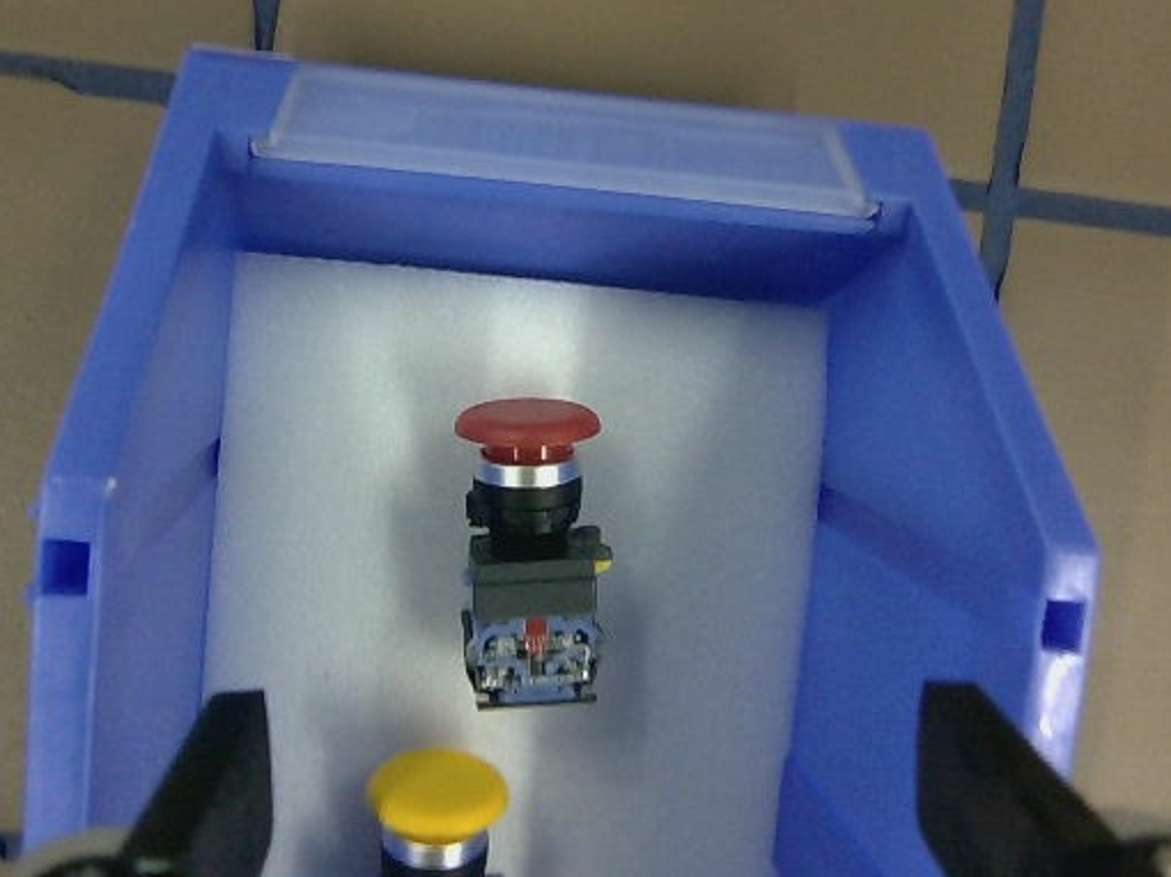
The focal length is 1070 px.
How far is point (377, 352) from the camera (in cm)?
31.4
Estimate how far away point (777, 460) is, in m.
0.328
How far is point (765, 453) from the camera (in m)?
0.327
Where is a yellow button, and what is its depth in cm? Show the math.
Pixel: (437, 797)
Edge pixels: (368, 796), (506, 796)
Size in pixels = 506 - 368 = 138 px
Real size: about 3.8 cm
Depth = focal length * real size / size in pixels = 1070 * 3.8 / 138 = 29.5 cm
